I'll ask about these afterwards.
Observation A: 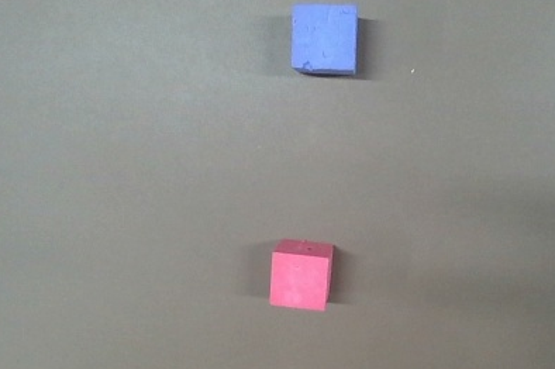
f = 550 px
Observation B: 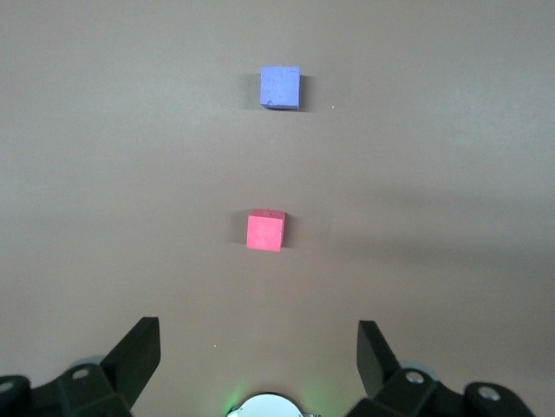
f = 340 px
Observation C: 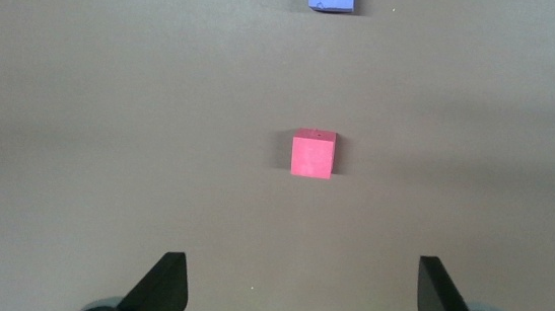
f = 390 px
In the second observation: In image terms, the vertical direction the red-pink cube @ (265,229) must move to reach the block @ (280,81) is up.
